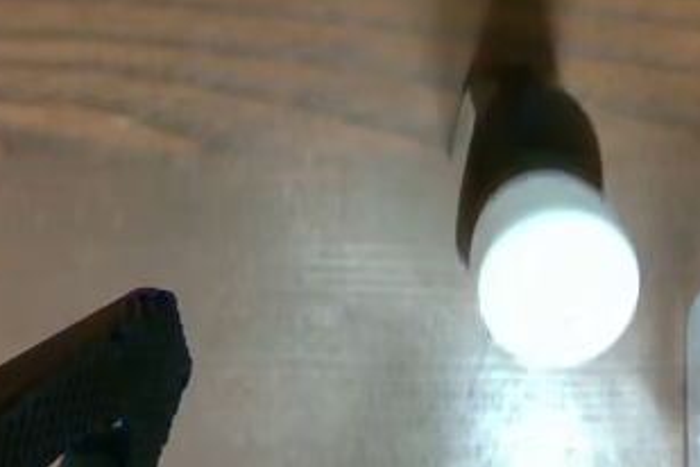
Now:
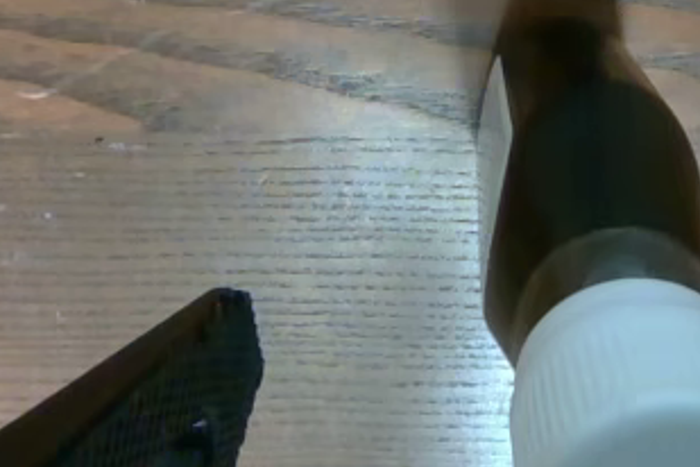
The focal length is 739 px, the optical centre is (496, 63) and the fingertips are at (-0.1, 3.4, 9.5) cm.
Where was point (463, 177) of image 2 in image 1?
[441, 188]
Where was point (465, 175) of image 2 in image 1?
[443, 186]
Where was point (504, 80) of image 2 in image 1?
[470, 105]
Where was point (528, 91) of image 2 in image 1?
[486, 101]
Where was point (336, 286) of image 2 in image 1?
[343, 279]
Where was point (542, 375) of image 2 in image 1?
[477, 238]
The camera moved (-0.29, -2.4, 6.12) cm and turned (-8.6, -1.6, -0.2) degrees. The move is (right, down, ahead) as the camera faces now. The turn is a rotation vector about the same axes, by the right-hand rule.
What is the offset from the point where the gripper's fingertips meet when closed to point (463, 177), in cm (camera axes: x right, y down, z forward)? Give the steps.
Same point in image 1: (441, 188)
Lens distortion: small
With the camera's turn undone = (441, 188) rotated by (8.6, 1.6, 0.2) degrees = (462, 76)
Parallax in y = 76 - 177 = -101 px
Pixels from centre = 76 - 63 = 13 px
Depth = (focal length × move down - pixels from centre × move ahead) / parallax = (739 × (-2.4) - 13 × 6.12) / (-101) = (-1773.6 - 79.56) / (-101) = -1853.16 / (-101) = 18.3 cm
Right of the camera = (x - centre x) × depth / focal length = (463 - 496) × 18.3 / 739 = -0.8 cm
Down from the camera = (y - centre y) × depth / focal length = (177 - 63) × 18.3 / 739 = 2.8 cm
From the fingertips = (right, down, depth) - fingertips = (-0.8, 2.8, 18.3) - (-0.1, 3.4, 9.5) = (-0.7, -0.6, 8.8) cm
Between the fingers? no
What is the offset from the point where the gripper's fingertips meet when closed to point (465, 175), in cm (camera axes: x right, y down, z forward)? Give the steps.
Same point in image 1: (443, 186)
Lens distortion: small
With the camera's turn undone = (443, 186) rotated by (8.6, 1.6, 0.2) degrees = (464, 74)
Parallax in y = 74 - 175 = -101 px
Pixels from centre = 74 - 63 = 11 px
Depth = (focal length × move down - pixels from centre × move ahead) / parallax = (739 × (-2.4) - 11 × 6.12) / (-101) = (-1773.6 - 67.32) / (-101) = -1840.92 / (-101) = 18.2 cm
Right of the camera = (x - centre x) × depth / focal length = (465 - 496) × 18.2 / 739 = -0.8 cm
Down from the camera = (y - centre y) × depth / focal length = (175 - 63) × 18.2 / 739 = 2.8 cm
From the fingertips = (right, down, depth) - fingertips = (-0.8, 2.8, 18.2) - (-0.1, 3.4, 9.5) = (-0.7, -0.6, 8.7) cm
Between the fingers? no
